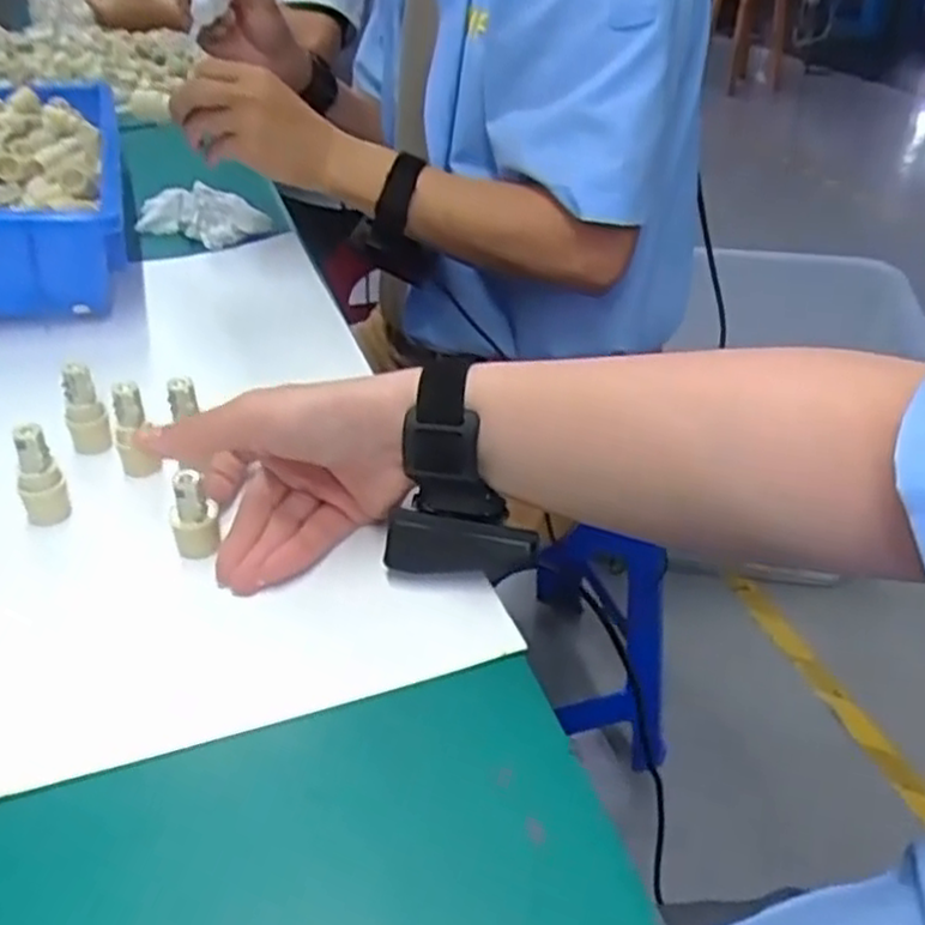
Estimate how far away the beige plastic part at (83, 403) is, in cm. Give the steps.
Edge pixels: (68, 363), (98, 453)
Real span ~ 5.3 cm
Apparent span = sqrt((98 - 68)**2 + (453 - 363)**2) = 95 px
Focal length ~ 870 px
Depth = focal length * real span / apparent span = 870 * 5.3 / 95 = 48.5 cm
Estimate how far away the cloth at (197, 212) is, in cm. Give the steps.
Edge pixels: (145, 200), (273, 232)
Real span ~ 11.5 cm
Apparent span = sqrt((273 - 145)**2 + (232 - 200)**2) = 132 px
Depth = focal length * real span / apparent span = 870 * 11.5 / 132 = 75.8 cm
